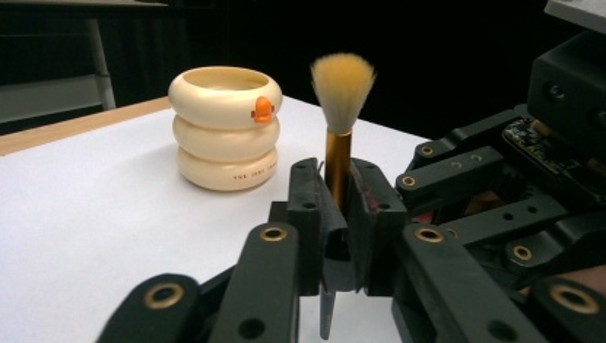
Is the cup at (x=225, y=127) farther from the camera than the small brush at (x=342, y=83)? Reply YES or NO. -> YES
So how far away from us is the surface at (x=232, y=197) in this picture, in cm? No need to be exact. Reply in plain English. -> Seen from the camera, the surface at (x=232, y=197) lies at a depth of 30 centimeters.
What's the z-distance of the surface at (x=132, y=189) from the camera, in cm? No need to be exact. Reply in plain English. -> Relative to the camera, the surface at (x=132, y=189) sits at a depth of 30 centimeters.
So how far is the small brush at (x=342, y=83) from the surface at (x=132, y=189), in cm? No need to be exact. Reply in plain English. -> distance from the small brush at (x=342, y=83) to the surface at (x=132, y=189) is roughly 28 centimeters
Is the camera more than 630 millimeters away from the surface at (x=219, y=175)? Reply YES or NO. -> NO
